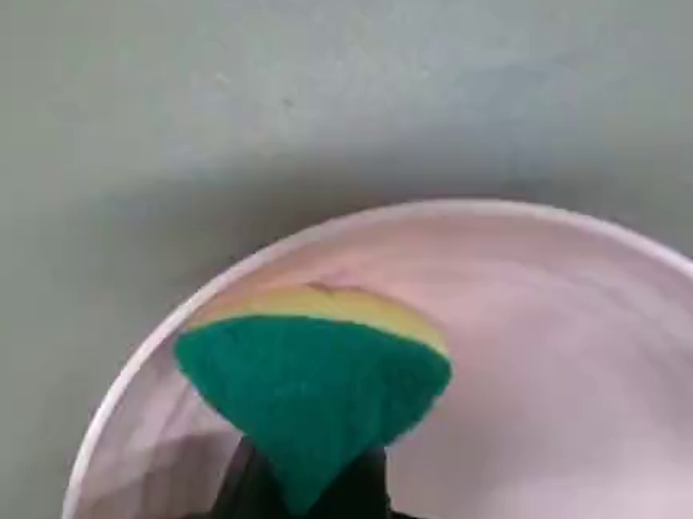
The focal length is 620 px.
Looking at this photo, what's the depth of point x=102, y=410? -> roughly 149 millimeters
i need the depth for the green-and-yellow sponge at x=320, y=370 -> roughly 130 millimeters
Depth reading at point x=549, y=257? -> roughly 149 millimeters
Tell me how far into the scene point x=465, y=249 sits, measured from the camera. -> roughly 151 millimeters
